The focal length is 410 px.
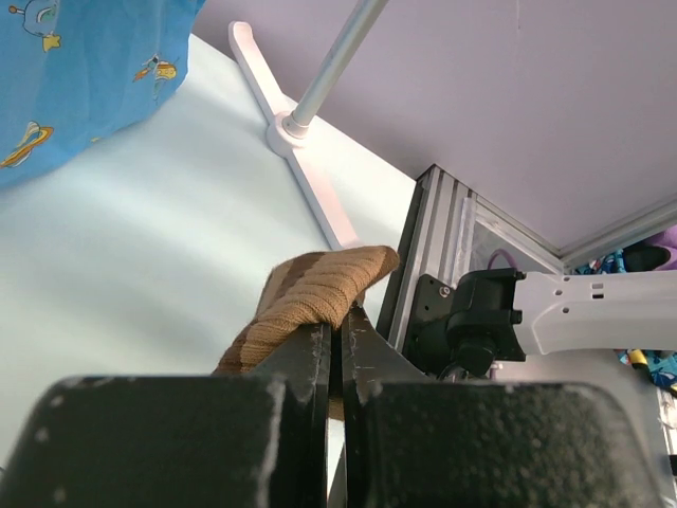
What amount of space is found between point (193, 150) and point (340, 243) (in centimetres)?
19.9

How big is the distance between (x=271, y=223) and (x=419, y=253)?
211mm

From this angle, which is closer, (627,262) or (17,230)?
(17,230)

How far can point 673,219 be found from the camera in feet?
1.921

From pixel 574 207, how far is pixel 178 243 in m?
0.587

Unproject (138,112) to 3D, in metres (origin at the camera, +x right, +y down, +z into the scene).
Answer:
(-0.205, -0.144, 0.413)

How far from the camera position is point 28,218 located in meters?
0.355

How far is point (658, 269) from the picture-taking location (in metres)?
0.649

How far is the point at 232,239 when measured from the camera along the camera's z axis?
44.1cm

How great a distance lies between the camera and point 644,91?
18.98 inches

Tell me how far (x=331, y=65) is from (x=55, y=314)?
1.151 ft

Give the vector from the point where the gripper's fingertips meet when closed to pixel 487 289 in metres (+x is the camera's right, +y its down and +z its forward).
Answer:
(0.139, 0.015, 0.232)

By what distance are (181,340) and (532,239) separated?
1.943 ft

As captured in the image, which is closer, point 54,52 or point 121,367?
point 54,52

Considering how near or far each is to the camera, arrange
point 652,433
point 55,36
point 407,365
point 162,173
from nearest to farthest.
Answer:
point 407,365 < point 55,36 < point 162,173 < point 652,433

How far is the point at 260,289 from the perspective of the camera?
430mm

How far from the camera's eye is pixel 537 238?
70.9 centimetres

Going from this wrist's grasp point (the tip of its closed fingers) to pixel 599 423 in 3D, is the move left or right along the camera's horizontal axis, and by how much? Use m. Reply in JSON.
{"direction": "right", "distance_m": 0.022}

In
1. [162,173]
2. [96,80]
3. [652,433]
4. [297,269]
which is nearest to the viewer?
[297,269]

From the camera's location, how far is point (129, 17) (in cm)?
28.4

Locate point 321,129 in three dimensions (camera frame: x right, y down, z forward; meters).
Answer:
(-0.027, -0.177, 0.580)

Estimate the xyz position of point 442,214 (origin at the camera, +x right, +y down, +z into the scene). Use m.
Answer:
(0.156, -0.061, 0.624)

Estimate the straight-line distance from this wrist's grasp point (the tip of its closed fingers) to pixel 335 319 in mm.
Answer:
37

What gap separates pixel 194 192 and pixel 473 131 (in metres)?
0.401

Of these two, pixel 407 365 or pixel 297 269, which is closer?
pixel 407 365

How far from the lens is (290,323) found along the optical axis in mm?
107

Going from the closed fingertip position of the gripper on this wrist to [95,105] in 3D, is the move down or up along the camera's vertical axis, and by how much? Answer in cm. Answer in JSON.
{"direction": "up", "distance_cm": 14.3}
